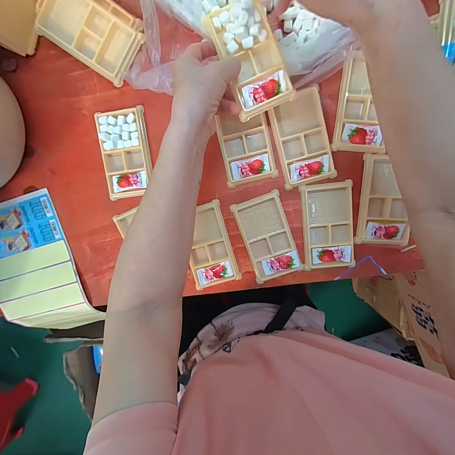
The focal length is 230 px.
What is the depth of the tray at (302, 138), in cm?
34.4
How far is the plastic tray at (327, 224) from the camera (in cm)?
36.0
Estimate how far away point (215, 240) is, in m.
0.372
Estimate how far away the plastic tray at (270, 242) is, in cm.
36.9
